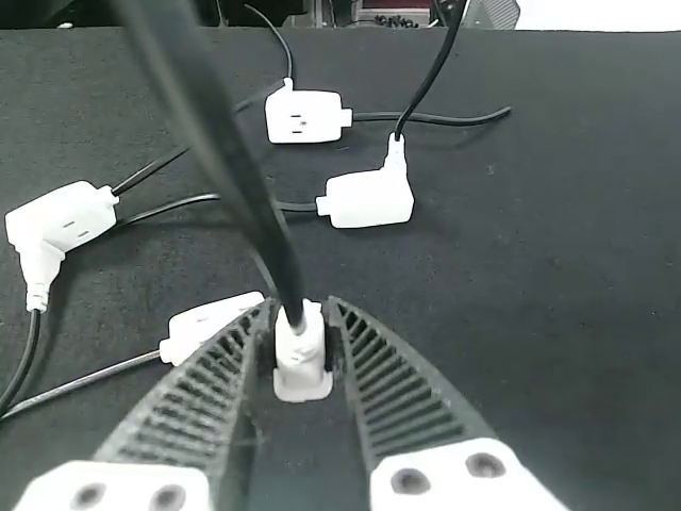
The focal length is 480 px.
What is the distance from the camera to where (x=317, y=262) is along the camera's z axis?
0.279 m

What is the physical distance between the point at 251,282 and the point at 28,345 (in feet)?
0.375

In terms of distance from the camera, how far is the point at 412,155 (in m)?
0.327

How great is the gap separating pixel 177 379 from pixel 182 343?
0.460 ft

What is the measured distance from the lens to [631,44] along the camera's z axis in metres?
0.403

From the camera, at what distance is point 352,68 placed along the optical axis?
0.377 m

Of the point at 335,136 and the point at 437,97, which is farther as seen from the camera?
the point at 437,97

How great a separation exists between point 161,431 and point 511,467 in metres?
0.059

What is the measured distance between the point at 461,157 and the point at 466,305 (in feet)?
0.368

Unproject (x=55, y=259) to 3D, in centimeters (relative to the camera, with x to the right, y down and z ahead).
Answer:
(-15.1, 0.6, 26.3)

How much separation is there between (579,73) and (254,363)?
379mm

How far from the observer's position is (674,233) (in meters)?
0.295

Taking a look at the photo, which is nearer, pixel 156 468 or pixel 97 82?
pixel 156 468

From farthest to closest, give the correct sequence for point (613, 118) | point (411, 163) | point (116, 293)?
point (613, 118), point (411, 163), point (116, 293)

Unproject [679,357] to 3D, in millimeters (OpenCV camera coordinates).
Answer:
(179, 57, 251)

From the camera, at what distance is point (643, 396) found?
9.42 inches

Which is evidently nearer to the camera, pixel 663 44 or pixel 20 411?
pixel 20 411

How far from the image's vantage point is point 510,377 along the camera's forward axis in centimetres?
24.4

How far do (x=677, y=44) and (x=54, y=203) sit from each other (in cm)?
48.6

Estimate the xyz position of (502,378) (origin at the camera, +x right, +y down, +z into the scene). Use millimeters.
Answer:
(84, 65, 243)

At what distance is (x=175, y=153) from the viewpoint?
1.026 feet

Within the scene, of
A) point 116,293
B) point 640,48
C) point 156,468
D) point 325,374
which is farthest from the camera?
point 640,48

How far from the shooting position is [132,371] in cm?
24.2
